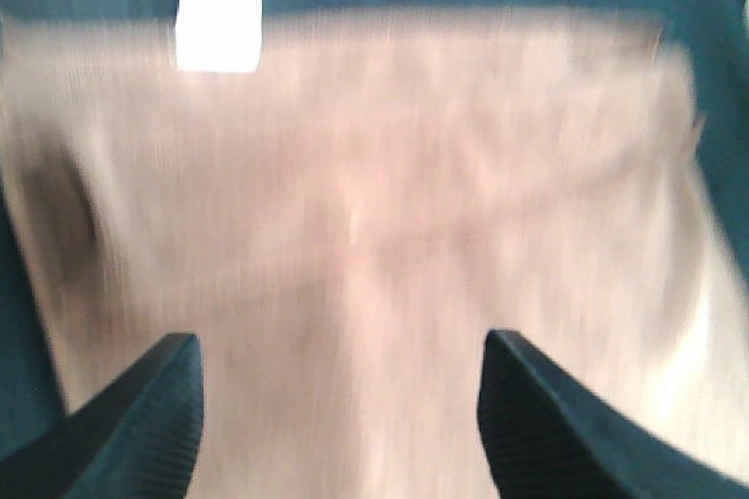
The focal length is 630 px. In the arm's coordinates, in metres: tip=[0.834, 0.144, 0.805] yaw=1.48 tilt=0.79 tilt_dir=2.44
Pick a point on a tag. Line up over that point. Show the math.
Tag: at (219, 29)
Going straight down, the gripper lands at: (214, 375)
Error right in the image ≈ -0.002 m
Error up in the image ≈ 0.110 m
Image right, in the arm's axes = (cos(yaw), sin(yaw)) = (cos(1.48), sin(1.48)) = (0.091, 0.996)
Image up, in the arm's axes = (-sin(yaw), cos(yaw)) = (-0.996, 0.091)
Move = error right × image right + error up × image up = -0.002 × (0.091, 0.996) + 0.110 × (-0.996, 0.091) = (-0.110, 0.008) m
Target = tip + move = (0.834, 0.144) + (-0.110, 0.008) = (0.724, 0.152) m
Distance to move = √((-0.110)² + 0.008²) = 0.110 m
Lined up already (within 0.02 m)? 0.110 ≥ 0.02, so no
